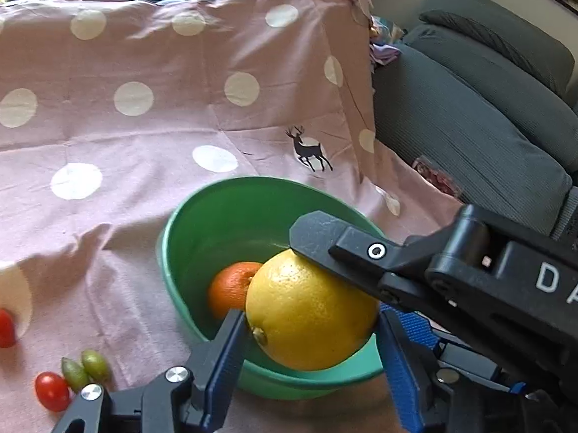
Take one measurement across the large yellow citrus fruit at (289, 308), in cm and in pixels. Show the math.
Real size: about 4.6 cm
Edge pixels: (249, 285), (358, 350)
Apparent size = sqrt((358 - 249)^2 + (350 - 285)^2) = 127 px
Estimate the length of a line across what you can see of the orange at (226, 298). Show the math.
Real size: about 4.6 cm
Edge pixels: (218, 319), (241, 261)
Apparent size = sqrt((241 - 218)^2 + (319 - 261)^2) = 62 px
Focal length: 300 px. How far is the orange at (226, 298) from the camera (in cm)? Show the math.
Distance = focal length * real size / apparent size = 300 * 4.6 / 62 = 22.3 cm
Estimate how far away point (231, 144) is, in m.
0.427
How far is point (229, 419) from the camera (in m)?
0.161
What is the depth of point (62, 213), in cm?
22.0
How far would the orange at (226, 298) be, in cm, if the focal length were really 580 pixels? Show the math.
Distance = focal length * real size / apparent size = 580 * 4.6 / 62 = 43.0 cm
